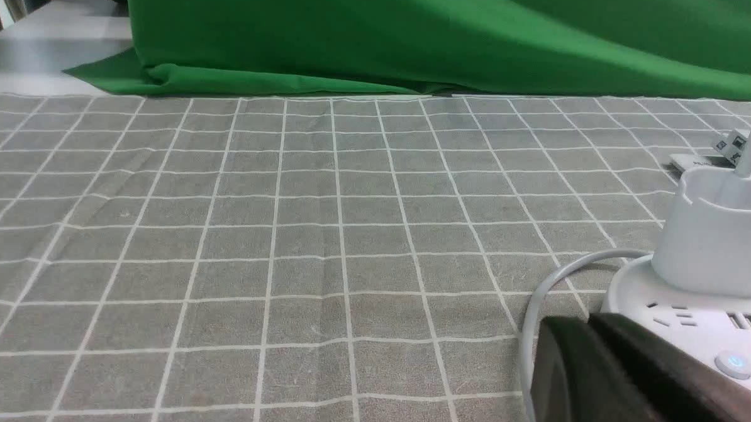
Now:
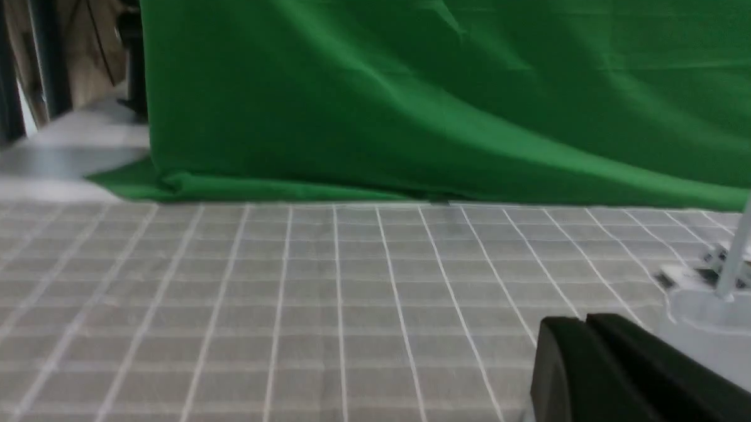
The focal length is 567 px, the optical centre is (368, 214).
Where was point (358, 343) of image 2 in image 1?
[359, 233]
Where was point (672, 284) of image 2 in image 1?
[682, 172]
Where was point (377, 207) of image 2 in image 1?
[376, 99]
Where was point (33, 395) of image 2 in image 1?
[27, 287]
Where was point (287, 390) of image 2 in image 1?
[287, 279]
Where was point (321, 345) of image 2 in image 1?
[320, 236]
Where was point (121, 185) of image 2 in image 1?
[105, 78]
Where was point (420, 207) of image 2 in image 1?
[421, 99]
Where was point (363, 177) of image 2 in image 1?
[360, 66]
